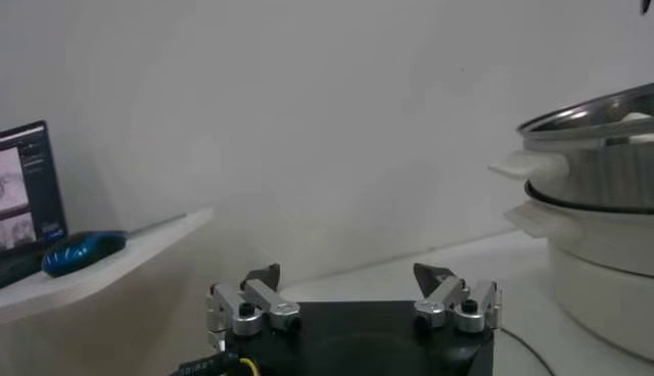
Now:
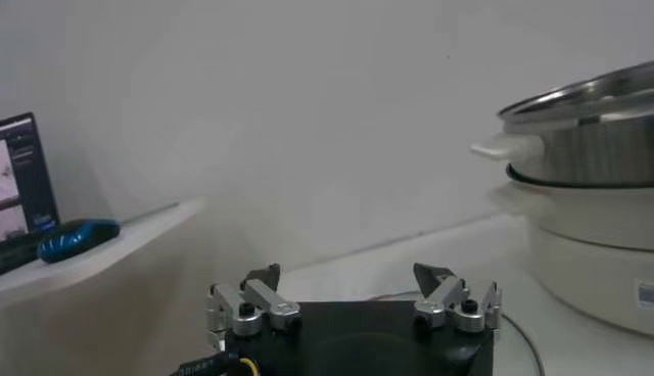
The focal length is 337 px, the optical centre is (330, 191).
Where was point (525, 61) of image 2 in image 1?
[541, 74]
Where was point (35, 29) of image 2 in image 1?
[49, 38]
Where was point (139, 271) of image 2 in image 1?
[145, 280]
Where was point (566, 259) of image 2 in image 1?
[590, 284]
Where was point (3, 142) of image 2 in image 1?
[14, 150]
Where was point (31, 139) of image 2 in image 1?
[42, 147]
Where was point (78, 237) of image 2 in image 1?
[83, 250]
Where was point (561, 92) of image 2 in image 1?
[584, 106]
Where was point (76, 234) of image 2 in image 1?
[81, 247]
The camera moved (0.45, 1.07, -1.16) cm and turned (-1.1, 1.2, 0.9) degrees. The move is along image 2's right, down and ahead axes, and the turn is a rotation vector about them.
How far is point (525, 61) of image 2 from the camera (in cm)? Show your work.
In image 1: (541, 74)
Lens distortion: small
With the camera's turn undone = (541, 74) rotated by (1.1, -1.2, -0.9) degrees = (531, 65)
Parallax in x = 531 - 525 = 6 px, too small to triangulate
Depth by eye ~ 61.6 cm
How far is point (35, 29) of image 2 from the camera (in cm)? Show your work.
In image 1: (49, 38)
Lens distortion: small
With the camera's turn undone = (49, 38) rotated by (1.1, -1.2, -0.9) degrees = (32, 32)
Parallax in x = 32 - 35 = -3 px, too small to triangulate
Depth by eye ~ 64.9 cm
